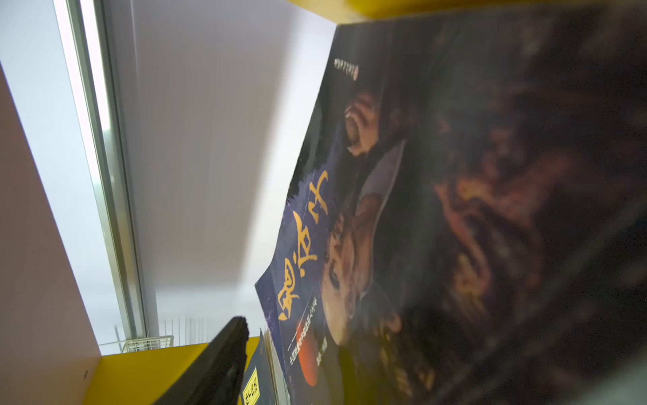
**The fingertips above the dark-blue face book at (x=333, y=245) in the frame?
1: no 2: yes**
1

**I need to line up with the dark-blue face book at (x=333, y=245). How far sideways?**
Right 0.009 m

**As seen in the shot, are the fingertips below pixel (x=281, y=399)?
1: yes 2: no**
2

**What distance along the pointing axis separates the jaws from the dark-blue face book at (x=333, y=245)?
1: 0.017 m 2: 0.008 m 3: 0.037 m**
3

